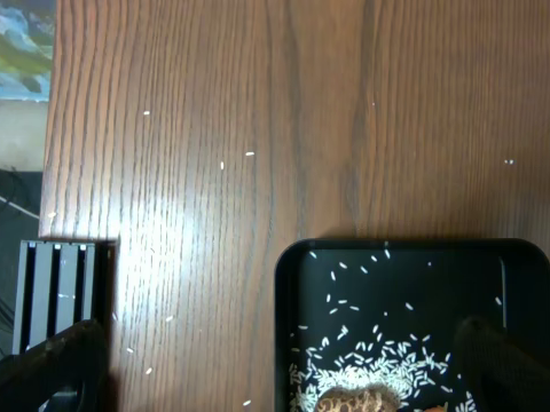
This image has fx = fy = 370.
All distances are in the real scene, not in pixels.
Distance, the spot at pixel <73, 272> to the spot at pixel <232, 200>? Answer: Straight line: 13 centimeters.
please estimate depth for the spot at pixel <232, 200> Answer: It's 30 centimeters away.
The spot at pixel <289, 287> is less than 50 centimeters from camera, true? Reply YES or NO. Answer: YES
Looking at this photo, what's the depth of the black slotted block located at <62, 285>? Answer: About 29 centimeters from the camera.
Let me know the depth of the spot at pixel <126, 103>. Answer: Estimated at 31 centimeters.
For this image, determine the depth of the spot at pixel <323, 292>. Answer: Estimated at 29 centimeters.
How far would I have to move to get from the spot at pixel <323, 292> to the spot at pixel <438, 266> in a straight line? Answer: Around 9 centimeters.
How far are the spot at pixel <547, 150> and the spot at pixel <289, 287> from each other? Answer: Somewhere around 23 centimeters.
